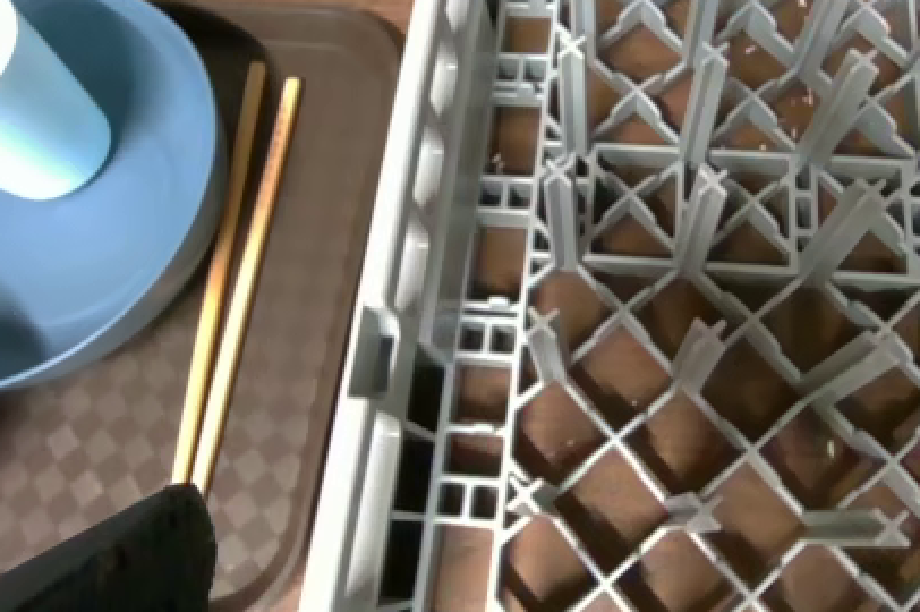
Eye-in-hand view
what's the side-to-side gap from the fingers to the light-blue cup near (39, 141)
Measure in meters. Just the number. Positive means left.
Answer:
0.225
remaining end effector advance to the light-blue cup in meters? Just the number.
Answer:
0.239
